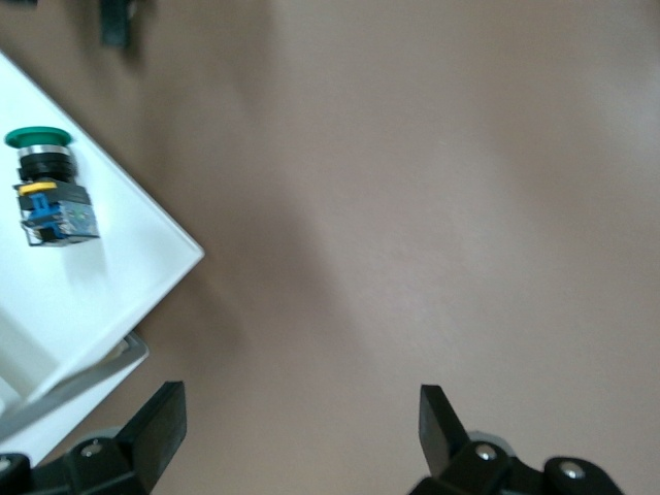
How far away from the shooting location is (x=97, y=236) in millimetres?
294

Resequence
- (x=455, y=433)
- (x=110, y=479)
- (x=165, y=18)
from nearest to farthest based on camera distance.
(x=110, y=479)
(x=455, y=433)
(x=165, y=18)

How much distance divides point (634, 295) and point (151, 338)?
456mm

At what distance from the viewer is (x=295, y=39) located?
0.367 metres

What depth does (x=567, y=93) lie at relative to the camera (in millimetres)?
369

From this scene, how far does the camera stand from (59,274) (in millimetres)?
300

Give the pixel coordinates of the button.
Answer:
[40,186]

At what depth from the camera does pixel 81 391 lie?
0.267 m

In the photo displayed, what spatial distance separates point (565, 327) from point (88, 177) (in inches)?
16.81

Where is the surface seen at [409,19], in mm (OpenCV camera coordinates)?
(72, -213, 367)

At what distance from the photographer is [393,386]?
37.3 cm

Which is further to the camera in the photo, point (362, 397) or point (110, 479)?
point (362, 397)

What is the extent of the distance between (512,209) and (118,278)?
34.2cm

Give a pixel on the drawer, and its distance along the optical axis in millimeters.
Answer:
(124,267), 300 millimeters

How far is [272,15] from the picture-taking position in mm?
367

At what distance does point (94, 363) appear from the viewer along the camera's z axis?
29.9 cm

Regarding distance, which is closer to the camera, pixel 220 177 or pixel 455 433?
pixel 455 433

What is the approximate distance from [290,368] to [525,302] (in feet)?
0.750

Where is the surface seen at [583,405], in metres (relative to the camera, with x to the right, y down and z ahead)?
(0.237, 0.148, 0.374)
